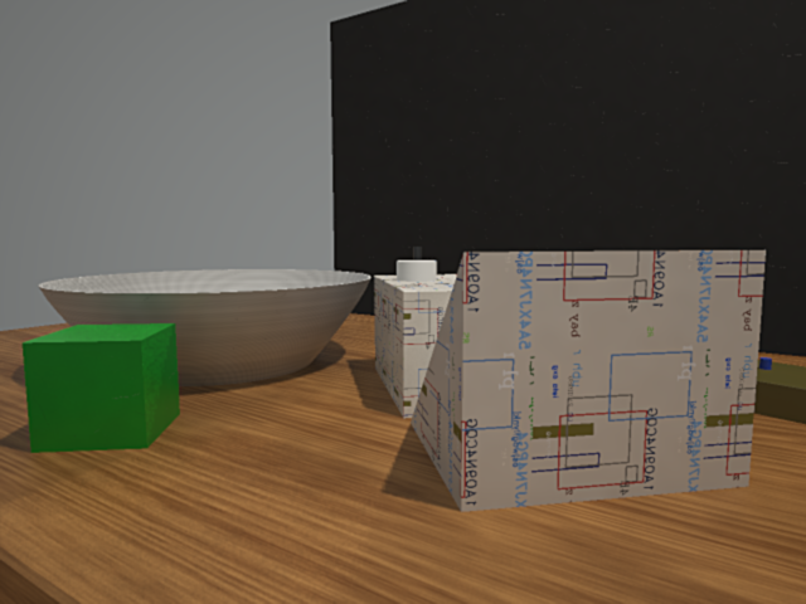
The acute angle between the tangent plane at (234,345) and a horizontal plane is 53 deg.
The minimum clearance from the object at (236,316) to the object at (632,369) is 11.8 cm.
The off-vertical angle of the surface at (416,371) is 0 deg.
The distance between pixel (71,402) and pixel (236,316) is 11.0 cm.
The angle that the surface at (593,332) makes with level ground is 90 deg.
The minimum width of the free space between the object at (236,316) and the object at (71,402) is 1.9 cm.
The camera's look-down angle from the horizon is 7 deg.
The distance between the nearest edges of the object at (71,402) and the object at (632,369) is 13.7 cm.
